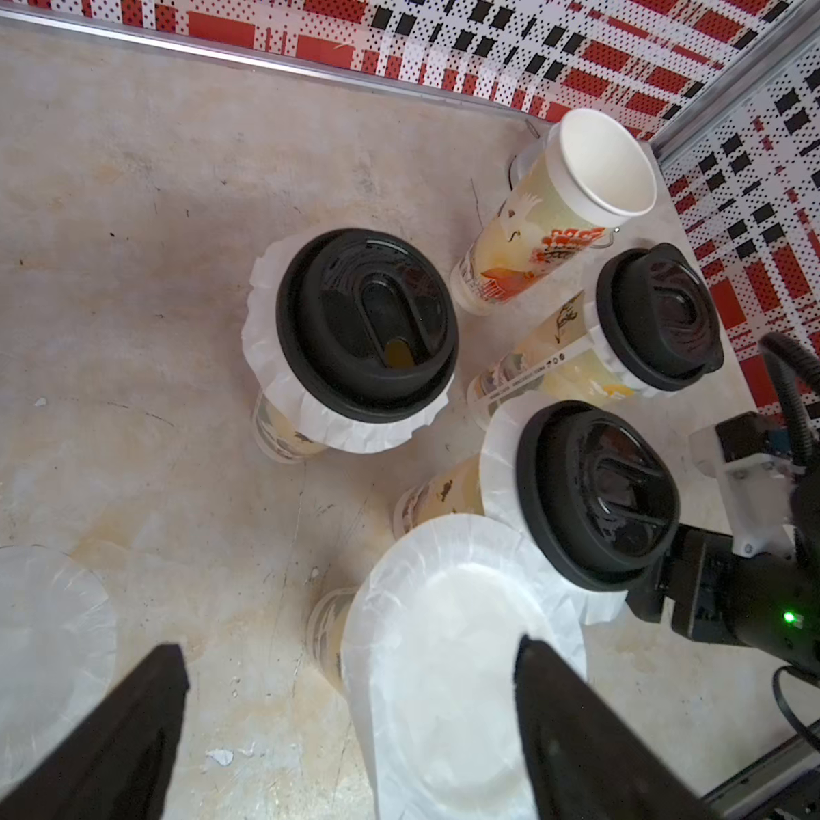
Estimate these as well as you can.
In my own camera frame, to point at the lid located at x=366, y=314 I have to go up.
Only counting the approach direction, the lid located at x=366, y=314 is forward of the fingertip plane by 13 cm.
